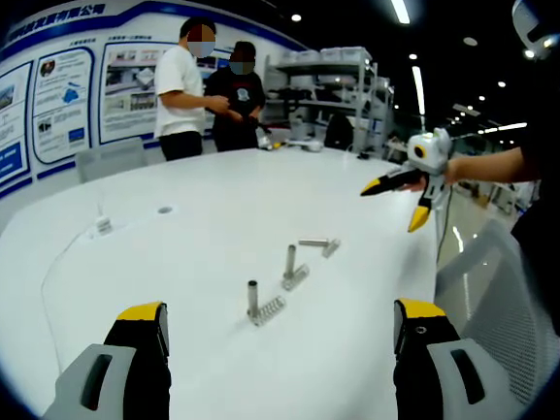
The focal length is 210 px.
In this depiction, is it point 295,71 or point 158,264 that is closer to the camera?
point 158,264

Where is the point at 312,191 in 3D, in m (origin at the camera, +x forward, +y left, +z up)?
(0.671, -0.106, 0.061)

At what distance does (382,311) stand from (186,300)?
10.99 inches

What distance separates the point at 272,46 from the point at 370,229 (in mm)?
3247

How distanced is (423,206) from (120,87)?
2300 millimetres

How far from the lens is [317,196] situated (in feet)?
2.098

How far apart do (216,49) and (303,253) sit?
8.589 ft

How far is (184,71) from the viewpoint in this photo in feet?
2.975

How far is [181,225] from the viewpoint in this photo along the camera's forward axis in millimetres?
416

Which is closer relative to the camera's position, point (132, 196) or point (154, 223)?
point (154, 223)

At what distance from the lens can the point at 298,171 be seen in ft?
2.974

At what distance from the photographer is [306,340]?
209 mm

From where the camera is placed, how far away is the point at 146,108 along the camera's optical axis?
156.2 cm

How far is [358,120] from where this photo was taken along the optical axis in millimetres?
2028

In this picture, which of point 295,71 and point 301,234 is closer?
point 301,234

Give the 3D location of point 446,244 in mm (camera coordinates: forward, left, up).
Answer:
(1795, -1948, -413)

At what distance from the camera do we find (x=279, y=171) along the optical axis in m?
0.881

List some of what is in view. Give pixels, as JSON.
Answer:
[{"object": "black sleeve", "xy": [545, 159]}]
